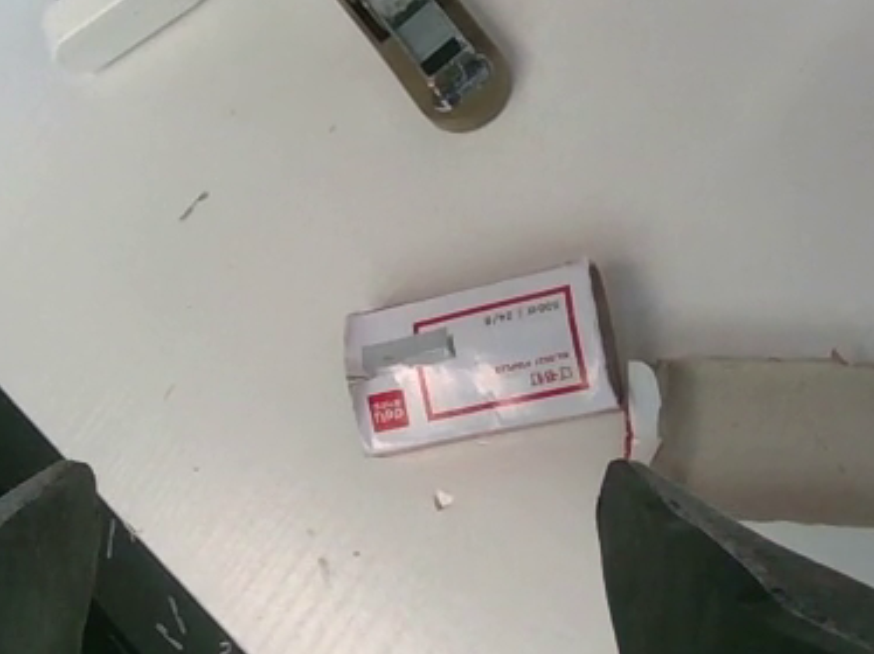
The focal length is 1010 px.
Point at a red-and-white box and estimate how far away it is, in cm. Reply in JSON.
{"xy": [477, 363], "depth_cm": 25.2}
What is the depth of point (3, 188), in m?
0.358
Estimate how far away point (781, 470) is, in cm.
23.1
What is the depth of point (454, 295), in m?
0.259
